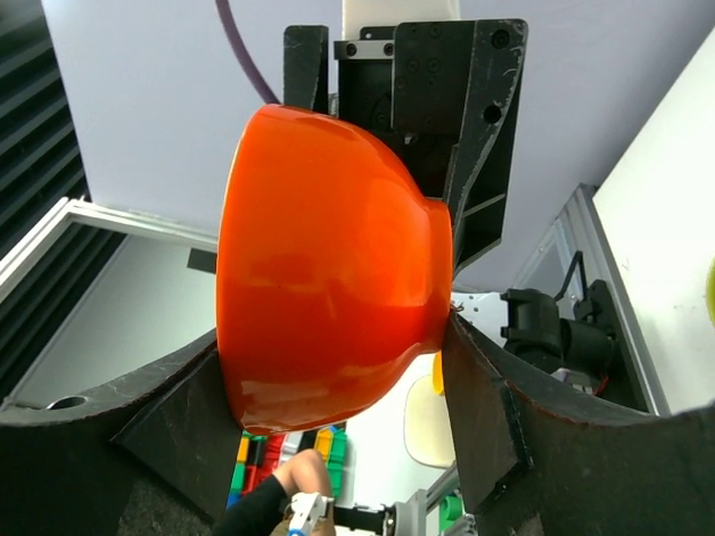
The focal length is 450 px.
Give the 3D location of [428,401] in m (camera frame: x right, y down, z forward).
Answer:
(0.260, 0.487, 1.635)

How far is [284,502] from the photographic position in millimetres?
1212

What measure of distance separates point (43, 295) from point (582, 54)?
322.1 centimetres

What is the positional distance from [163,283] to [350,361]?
3401 mm

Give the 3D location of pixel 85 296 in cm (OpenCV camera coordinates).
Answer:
(-188.8, 19.8, 311.4)

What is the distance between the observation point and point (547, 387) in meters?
0.083

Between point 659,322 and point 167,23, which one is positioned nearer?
point 659,322

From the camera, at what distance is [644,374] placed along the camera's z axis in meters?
0.481

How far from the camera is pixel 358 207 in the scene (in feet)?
0.368

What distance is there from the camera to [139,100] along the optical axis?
28.25 inches

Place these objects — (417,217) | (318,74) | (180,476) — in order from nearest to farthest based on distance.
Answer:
(180,476) < (417,217) < (318,74)

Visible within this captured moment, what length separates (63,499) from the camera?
0.192ft

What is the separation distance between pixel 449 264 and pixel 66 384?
330.4 cm

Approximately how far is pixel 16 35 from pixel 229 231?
10.890 ft

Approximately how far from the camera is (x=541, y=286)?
2.599 feet

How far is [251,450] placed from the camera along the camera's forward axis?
233.7cm

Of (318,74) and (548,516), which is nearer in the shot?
(548,516)

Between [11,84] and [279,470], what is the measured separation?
2.711m

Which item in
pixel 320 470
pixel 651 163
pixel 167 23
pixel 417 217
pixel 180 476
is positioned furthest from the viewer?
pixel 320 470

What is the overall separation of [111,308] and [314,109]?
3.333 metres

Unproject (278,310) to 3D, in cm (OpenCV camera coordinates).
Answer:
(-1.8, 1.0, 10.3)

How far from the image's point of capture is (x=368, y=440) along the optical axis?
234.8cm

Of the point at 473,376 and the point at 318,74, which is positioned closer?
the point at 473,376
